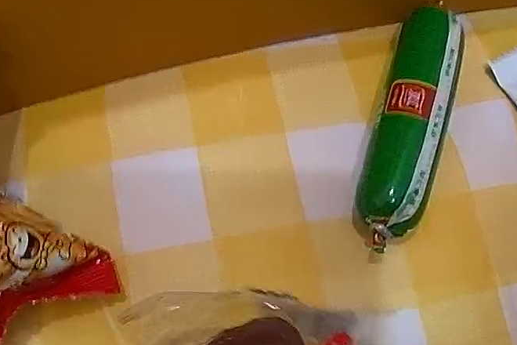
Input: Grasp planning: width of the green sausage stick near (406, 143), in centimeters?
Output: 2.2 cm
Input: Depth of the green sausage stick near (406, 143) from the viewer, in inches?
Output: 6.6 in
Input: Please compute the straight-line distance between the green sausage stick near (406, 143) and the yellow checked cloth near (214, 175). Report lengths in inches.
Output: 2.4 in
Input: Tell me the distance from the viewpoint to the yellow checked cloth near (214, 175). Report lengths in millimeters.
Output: 185 mm
